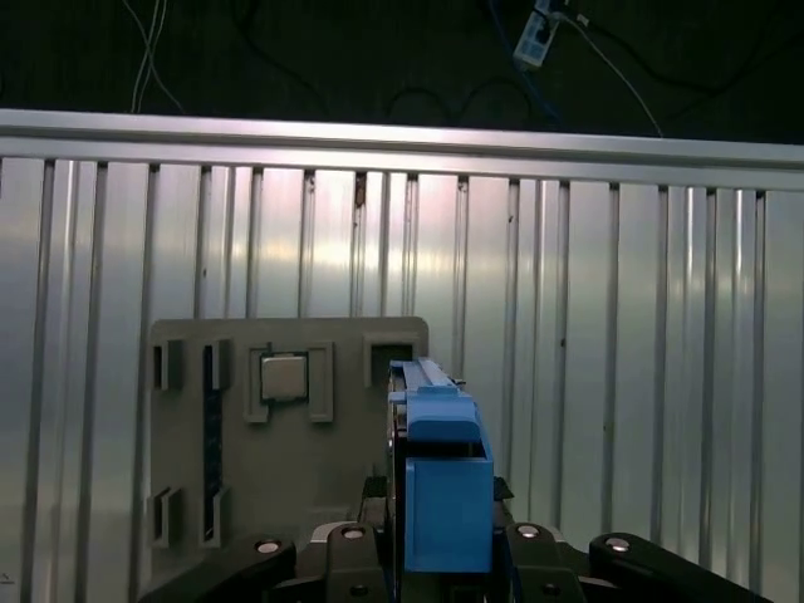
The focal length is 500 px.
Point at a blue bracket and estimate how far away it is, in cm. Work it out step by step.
Position in the image: (447, 486)
Endpoints: (406, 470), (491, 462)
Size in pixels = √((491 - 406)² + (470 - 462)²) = 85 px
Physical size ≈ 2.0 cm
Distance = focal length · physical size / size in pixels = 500 · 2.0 / 85 = 11.8 cm
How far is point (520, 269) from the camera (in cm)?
38.8
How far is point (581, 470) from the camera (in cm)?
38.4
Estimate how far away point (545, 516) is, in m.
0.382
